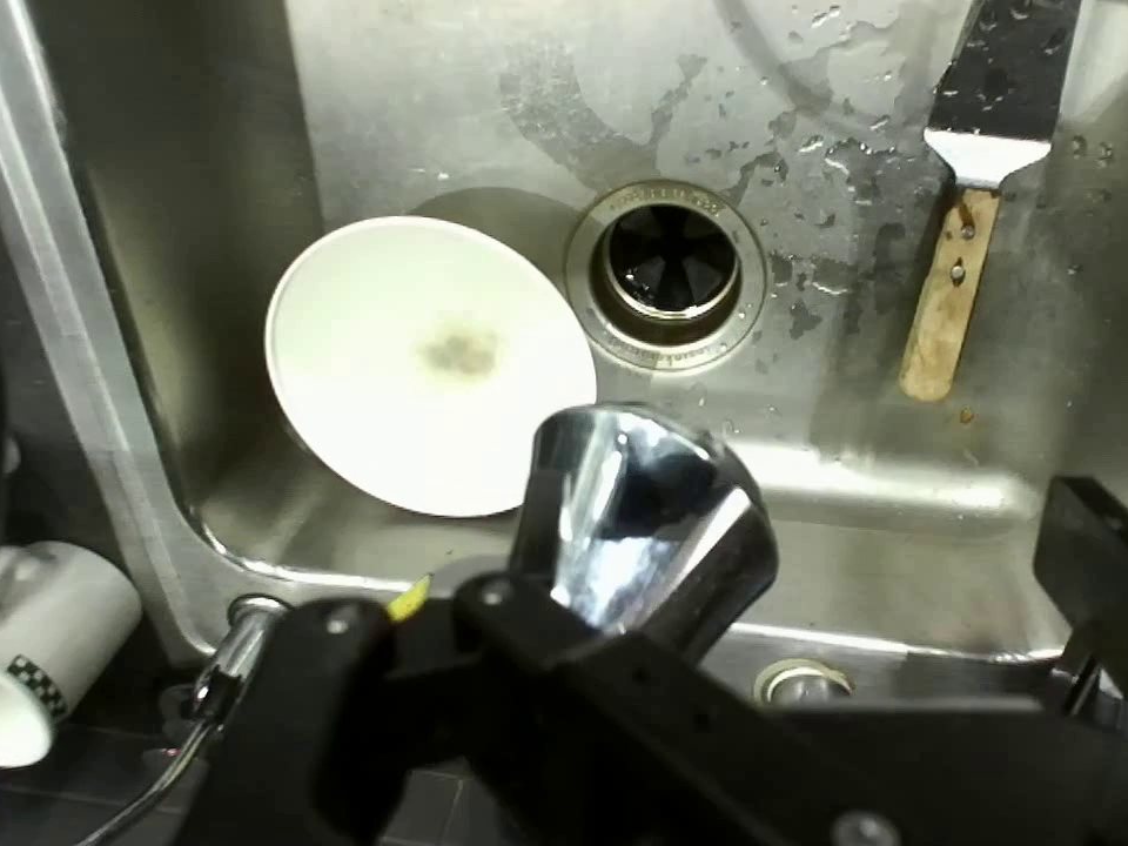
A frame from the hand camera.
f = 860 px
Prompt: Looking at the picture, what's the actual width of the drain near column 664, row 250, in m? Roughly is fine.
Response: I'd say 0.11 meters.

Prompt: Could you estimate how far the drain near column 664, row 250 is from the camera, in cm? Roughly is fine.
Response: 50 centimeters from the camera.

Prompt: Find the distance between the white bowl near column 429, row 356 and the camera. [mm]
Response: About 488 millimeters.

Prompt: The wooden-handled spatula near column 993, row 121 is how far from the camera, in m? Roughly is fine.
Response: The depth is 0.42 meters.

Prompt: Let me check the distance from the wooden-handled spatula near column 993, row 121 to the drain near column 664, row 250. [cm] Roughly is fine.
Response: It comes to 18 centimeters.

